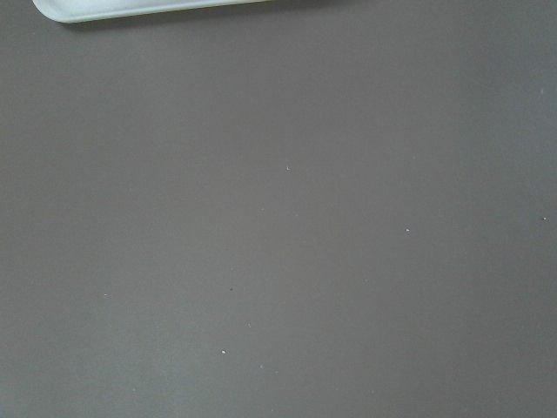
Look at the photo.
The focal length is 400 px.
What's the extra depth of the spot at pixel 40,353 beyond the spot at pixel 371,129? 6.9 cm
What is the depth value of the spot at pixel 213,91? 35.3 cm
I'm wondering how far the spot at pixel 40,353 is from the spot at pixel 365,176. 36.5 cm
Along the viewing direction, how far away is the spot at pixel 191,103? 35.7 cm
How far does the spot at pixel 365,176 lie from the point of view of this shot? 34.4 cm
